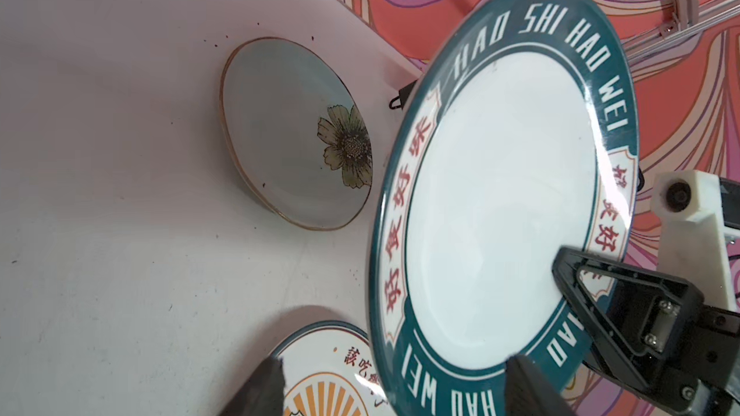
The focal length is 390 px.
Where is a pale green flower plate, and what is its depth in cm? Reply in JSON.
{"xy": [293, 129], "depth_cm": 41.4}
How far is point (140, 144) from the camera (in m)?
0.285
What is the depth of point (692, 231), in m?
0.262
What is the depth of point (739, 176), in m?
0.666
